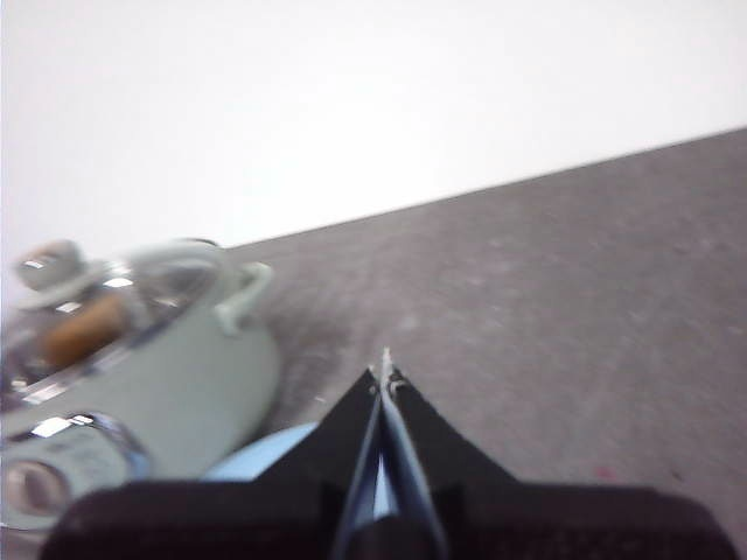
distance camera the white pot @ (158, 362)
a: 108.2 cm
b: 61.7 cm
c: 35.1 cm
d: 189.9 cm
c
